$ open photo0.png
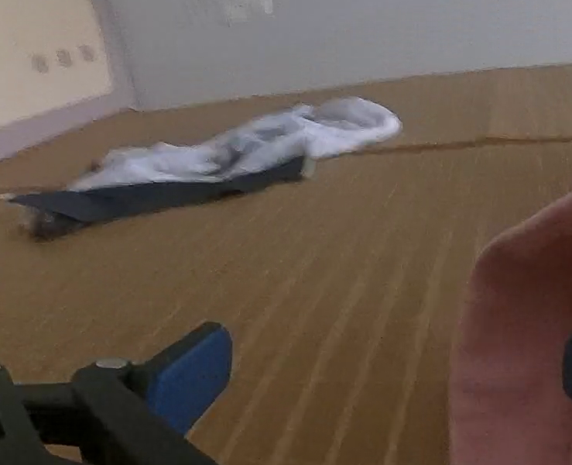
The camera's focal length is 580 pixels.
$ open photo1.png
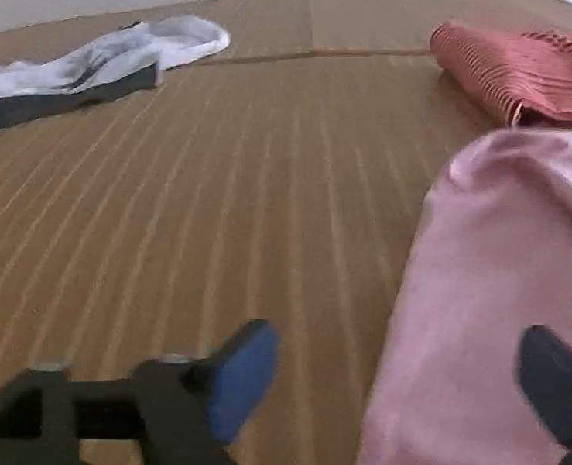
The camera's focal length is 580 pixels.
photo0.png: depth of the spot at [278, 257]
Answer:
Approximately 20.9in
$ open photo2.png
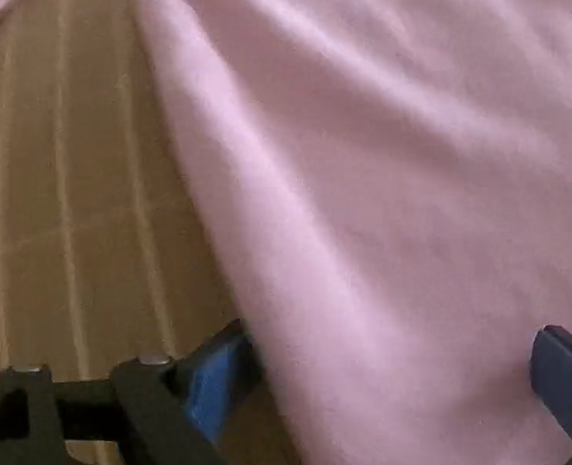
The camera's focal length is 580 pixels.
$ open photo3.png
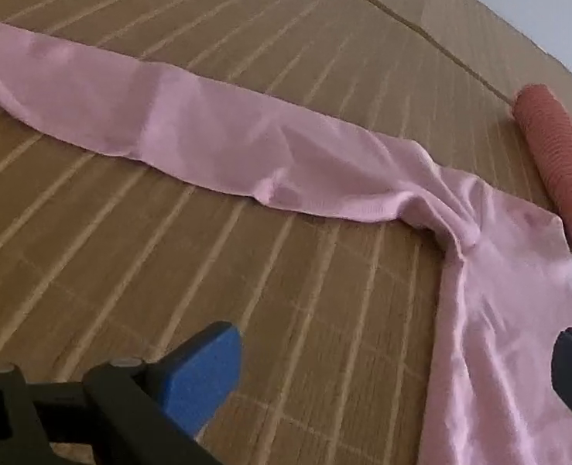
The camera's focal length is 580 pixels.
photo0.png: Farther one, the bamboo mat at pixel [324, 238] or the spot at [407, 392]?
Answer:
The bamboo mat at pixel [324, 238]
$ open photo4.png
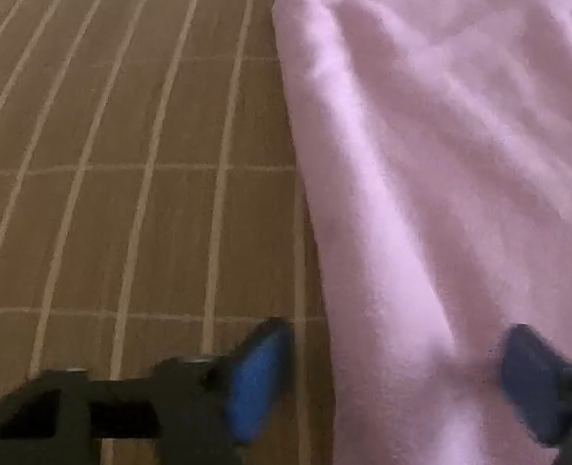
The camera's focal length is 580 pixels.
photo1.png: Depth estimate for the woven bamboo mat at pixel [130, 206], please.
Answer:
Approximately 19.7in
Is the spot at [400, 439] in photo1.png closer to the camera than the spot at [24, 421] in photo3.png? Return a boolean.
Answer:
False
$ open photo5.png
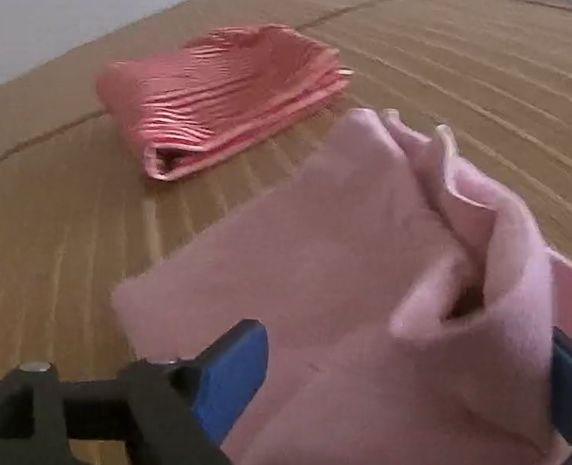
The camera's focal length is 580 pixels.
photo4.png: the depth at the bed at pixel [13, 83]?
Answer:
Approximately 10.3in
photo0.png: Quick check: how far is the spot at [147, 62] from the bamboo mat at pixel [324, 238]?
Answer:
Approximately 65.7in
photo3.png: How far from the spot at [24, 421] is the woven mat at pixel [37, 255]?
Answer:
Approximately 7.2in
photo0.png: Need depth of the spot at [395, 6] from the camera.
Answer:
Approximately 63.8in
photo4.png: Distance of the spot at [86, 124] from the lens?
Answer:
Approximately 9.4in
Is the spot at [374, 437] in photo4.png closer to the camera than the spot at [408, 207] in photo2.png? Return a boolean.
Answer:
True
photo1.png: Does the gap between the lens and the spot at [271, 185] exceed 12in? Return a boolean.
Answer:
True
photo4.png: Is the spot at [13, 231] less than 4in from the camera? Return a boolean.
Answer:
False
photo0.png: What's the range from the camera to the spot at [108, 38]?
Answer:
Approximately 77.7in
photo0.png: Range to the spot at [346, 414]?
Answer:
Approximately 12.0in
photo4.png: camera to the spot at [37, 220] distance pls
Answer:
Approximately 8.2in
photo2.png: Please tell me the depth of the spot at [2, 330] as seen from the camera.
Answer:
Approximately 7.7in
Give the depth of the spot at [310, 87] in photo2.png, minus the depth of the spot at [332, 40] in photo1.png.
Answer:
-30.5in
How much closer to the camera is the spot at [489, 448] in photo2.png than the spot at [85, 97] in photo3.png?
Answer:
7.2in
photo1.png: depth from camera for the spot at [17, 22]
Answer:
Approximately 70.7in
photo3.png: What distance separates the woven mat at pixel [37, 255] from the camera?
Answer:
Approximately 9.8in
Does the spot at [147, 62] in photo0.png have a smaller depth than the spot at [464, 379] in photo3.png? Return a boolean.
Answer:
False
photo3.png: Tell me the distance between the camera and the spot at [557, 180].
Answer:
Approximately 23.3in
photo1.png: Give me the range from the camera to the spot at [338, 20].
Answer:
Approximately 46.3in
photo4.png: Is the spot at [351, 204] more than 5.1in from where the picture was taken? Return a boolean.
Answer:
True
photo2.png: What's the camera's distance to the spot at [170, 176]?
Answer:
Approximately 8.7in
